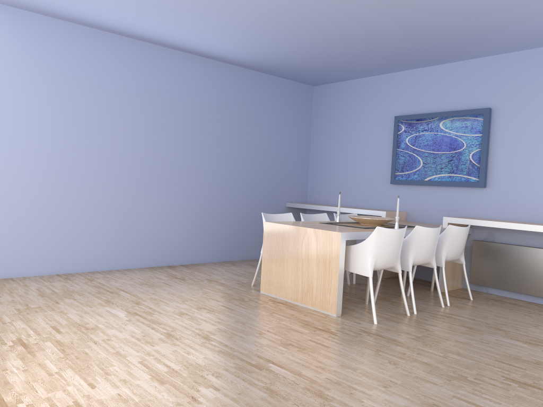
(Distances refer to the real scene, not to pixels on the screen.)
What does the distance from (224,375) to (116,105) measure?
377 centimetres

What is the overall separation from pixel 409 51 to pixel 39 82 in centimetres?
401

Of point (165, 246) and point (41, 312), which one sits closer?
point (41, 312)

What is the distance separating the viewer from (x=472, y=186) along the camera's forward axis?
5.43 meters

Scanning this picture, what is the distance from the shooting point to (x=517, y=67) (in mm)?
5141

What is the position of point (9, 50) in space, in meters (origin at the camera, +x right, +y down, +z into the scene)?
(-2.59, -1.51, 4.64)

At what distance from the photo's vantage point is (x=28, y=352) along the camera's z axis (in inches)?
111

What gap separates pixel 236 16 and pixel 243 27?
0.31 meters

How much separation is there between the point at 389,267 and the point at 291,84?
3.92 meters

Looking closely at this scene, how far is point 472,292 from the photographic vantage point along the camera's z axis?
17.5 feet

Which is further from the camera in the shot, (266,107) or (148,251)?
(266,107)

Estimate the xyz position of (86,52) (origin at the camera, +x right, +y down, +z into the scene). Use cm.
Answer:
(-202, -165, 512)

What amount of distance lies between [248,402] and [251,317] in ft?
4.96

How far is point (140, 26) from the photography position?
500cm

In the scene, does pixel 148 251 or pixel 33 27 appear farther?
pixel 148 251

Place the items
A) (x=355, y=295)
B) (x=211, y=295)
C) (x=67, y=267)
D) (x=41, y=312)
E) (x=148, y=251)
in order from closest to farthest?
(x=41, y=312) → (x=211, y=295) → (x=355, y=295) → (x=67, y=267) → (x=148, y=251)

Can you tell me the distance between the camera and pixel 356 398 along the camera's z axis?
7.97ft

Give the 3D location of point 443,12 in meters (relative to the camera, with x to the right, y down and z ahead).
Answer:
(1.53, -1.69, 4.18)

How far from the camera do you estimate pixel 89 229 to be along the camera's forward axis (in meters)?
5.26

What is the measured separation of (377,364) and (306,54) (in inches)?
156

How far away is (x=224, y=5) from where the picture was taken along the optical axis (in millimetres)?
4275

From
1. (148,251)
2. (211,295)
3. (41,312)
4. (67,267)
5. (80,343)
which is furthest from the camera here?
(148,251)

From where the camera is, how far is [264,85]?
6795mm
